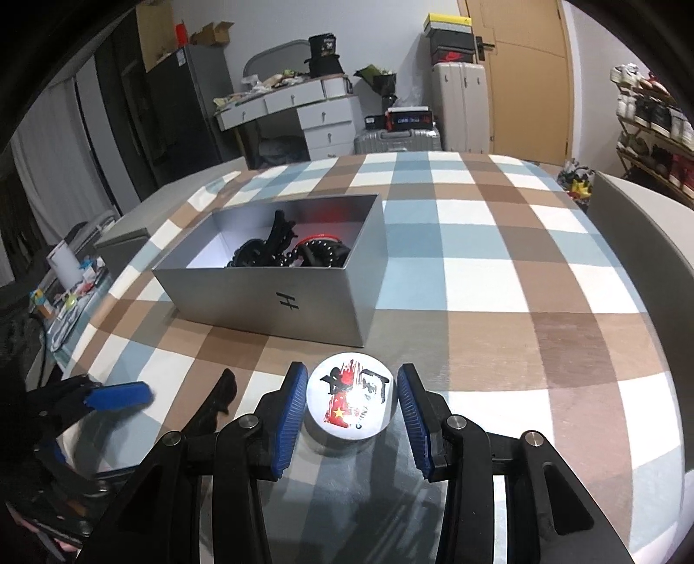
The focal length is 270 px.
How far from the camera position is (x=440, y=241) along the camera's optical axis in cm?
24.2

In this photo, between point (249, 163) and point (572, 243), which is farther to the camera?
point (249, 163)

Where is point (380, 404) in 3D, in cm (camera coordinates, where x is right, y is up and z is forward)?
(1.2, -4.7, 11.5)

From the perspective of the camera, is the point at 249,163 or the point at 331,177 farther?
the point at 249,163

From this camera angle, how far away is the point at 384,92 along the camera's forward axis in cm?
139.5

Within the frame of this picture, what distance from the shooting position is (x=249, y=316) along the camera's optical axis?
7.19 inches

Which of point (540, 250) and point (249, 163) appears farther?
point (249, 163)

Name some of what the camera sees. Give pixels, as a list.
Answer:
- red band (319, 237)

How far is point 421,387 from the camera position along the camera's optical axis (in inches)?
3.89

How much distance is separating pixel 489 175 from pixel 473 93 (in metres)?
1.27

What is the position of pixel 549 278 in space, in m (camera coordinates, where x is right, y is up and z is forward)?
(0.167, 0.020, 0.184)

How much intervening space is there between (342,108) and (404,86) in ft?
1.99

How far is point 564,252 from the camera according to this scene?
202 mm

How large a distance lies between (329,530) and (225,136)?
222.9 centimetres

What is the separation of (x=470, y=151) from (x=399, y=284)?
1.56m

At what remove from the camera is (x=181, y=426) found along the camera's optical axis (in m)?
0.14

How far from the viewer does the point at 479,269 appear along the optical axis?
20.6 cm

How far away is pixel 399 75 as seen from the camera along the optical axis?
1406 mm
